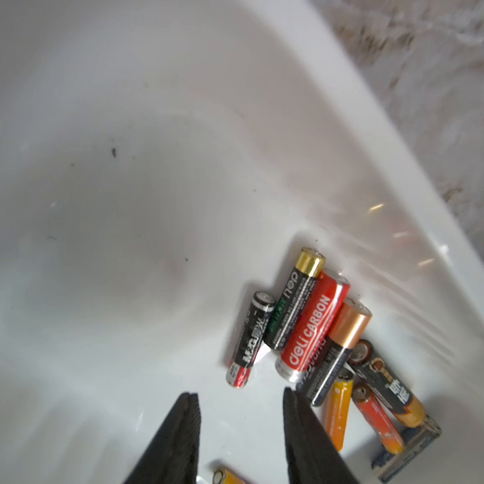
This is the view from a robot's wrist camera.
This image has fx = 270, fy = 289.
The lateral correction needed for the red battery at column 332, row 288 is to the right.
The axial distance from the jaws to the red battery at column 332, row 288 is 3.1 cm.
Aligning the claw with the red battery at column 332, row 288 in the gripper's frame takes 3.7 cm right and 2.5 cm up.
